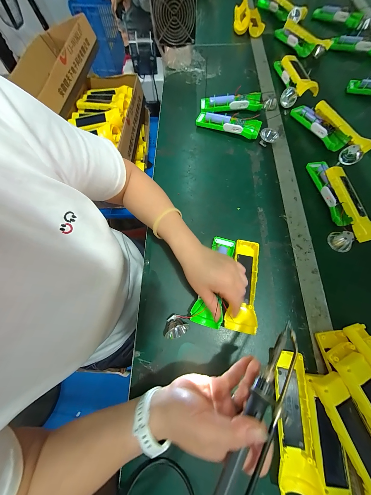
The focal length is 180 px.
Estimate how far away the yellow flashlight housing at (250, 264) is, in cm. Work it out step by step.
Edge pixels: (252, 241), (238, 331)
Actual span ~ 16.7 cm
Span in pixels = sqrt((252 - 238)**2 + (331 - 241)**2) = 91 px
Depth = focal length * actual span / span in pixels = 180 * 16.7 / 91 = 33.0 cm
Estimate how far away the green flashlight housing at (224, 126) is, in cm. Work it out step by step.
Edge pixels: (196, 118), (259, 131)
Actual span ~ 17.0 cm
Span in pixels = sqrt((259 - 196)**2 + (131 - 118)**2) = 64 px
Depth = focal length * actual span / span in pixels = 180 * 17.0 / 64 = 47.8 cm
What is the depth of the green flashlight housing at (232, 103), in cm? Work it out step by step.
Edge pixels: (200, 106), (262, 102)
Actual span ~ 17.0 cm
Span in pixels = sqrt((262 - 200)**2 + (106 - 102)**2) = 62 px
Depth = focal length * actual span / span in pixels = 180 * 17.0 / 62 = 49.4 cm
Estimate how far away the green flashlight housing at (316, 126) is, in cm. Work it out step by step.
Edge pixels: (297, 107), (343, 148)
Actual span ~ 16.0 cm
Span in pixels = sqrt((343 - 297)**2 + (148 - 107)**2) = 62 px
Depth = focal length * actual span / span in pixels = 180 * 16.0 / 62 = 46.5 cm
